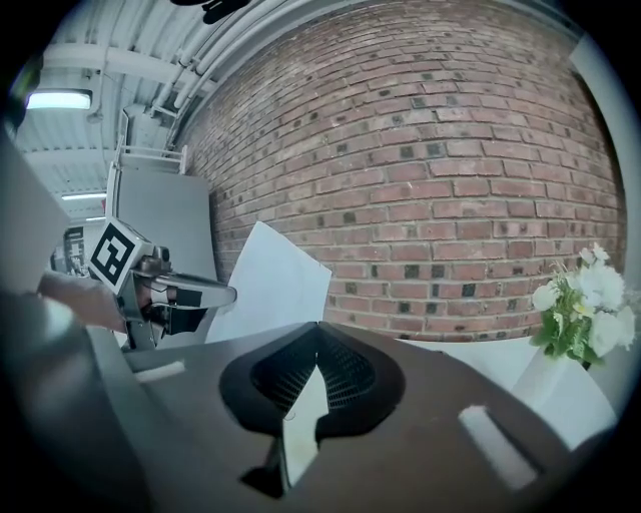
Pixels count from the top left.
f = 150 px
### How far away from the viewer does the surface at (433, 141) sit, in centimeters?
Approximately 31.4 centimeters.

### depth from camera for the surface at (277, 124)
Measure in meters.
Approximately 0.537 meters.

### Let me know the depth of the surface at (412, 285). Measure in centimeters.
Approximately 40.7 centimeters.

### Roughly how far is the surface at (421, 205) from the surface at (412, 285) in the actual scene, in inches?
Approximately 9.1 inches.

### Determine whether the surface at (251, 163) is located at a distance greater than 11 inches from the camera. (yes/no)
Yes.

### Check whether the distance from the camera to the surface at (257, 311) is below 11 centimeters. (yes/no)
No.

